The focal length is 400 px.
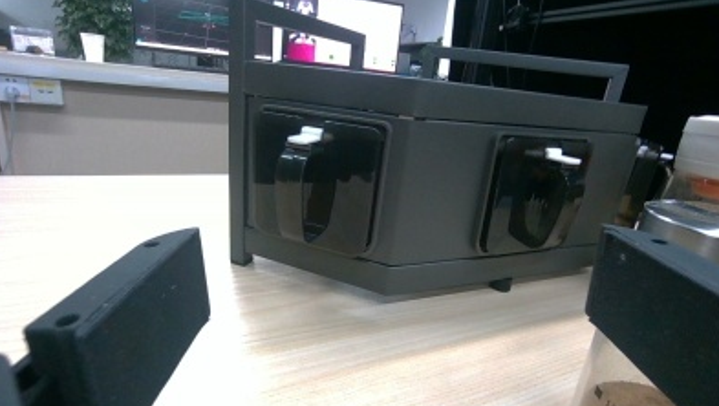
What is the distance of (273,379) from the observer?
0.18 meters

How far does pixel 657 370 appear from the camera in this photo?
7.4 cm

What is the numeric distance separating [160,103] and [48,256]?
1.49 meters

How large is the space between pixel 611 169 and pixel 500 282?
4.80 inches

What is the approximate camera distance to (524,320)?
0.25 metres

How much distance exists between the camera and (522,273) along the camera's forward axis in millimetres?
291

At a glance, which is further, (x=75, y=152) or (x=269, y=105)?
(x=75, y=152)

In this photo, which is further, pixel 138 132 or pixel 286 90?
pixel 138 132

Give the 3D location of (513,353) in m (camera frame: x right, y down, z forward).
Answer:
(0.083, 0.082, 0.212)

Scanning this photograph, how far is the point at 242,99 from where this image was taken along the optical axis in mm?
244

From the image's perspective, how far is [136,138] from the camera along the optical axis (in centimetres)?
156.1

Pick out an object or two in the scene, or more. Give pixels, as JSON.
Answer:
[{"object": "silver-lidded jar", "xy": [699, 236]}]

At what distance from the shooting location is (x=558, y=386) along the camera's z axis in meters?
0.19

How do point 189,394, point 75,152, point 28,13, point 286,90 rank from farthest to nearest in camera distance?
1. point 28,13
2. point 75,152
3. point 286,90
4. point 189,394

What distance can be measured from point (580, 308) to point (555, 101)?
0.14 meters

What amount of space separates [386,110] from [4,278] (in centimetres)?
24.3

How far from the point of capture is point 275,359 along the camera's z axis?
0.620 ft

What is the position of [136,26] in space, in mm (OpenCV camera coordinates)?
(-1019, -807, 1827)
